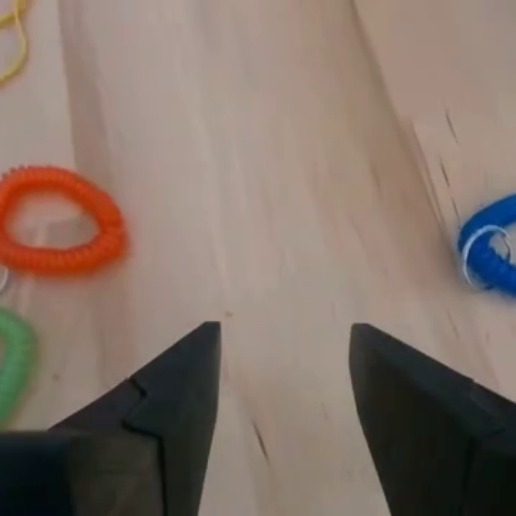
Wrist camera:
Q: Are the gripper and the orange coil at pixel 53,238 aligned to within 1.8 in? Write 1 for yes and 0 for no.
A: 0
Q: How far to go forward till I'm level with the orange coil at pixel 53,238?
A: Roughly 3.1 in ahead of the tips.
